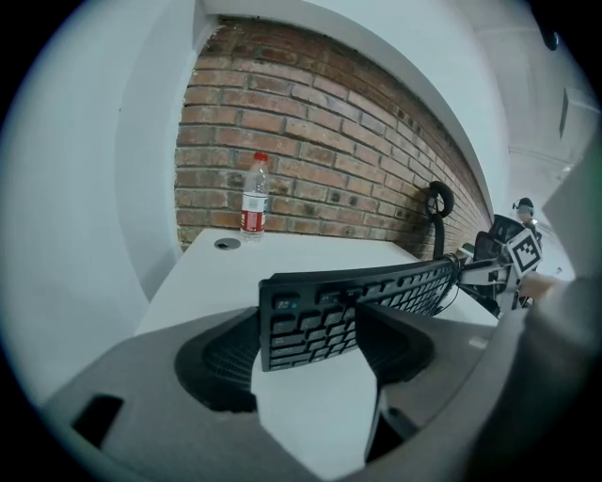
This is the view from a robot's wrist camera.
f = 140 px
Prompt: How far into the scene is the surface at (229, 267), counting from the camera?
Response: 26.0 cm

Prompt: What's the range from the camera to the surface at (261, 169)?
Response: 30.8 cm

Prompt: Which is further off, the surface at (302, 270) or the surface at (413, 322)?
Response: The surface at (302, 270)

